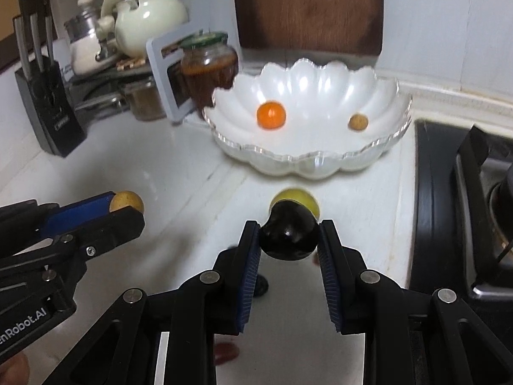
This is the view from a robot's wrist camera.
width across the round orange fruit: 0.043 meters
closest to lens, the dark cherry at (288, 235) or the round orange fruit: the dark cherry
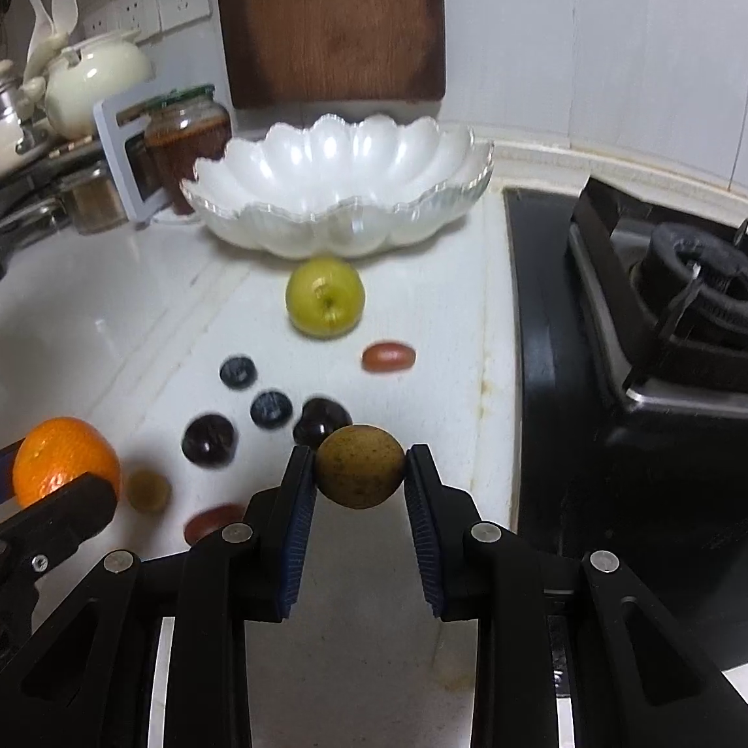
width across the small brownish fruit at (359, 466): 0.026 meters
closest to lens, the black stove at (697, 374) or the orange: the orange
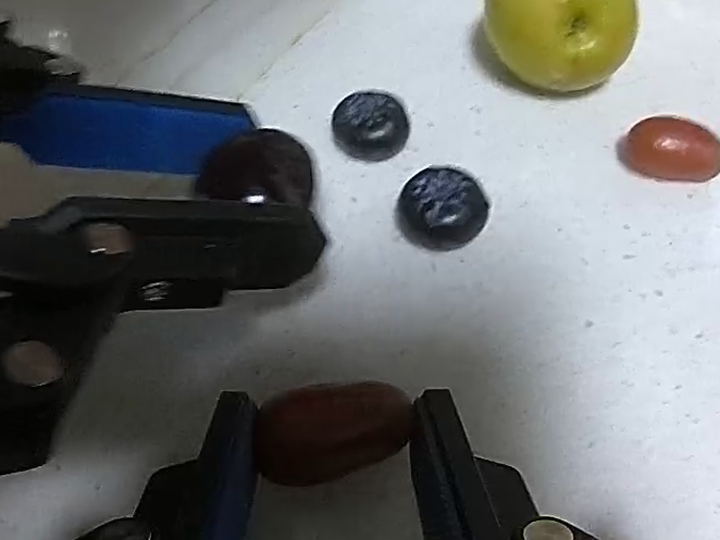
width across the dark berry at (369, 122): 0.021 meters
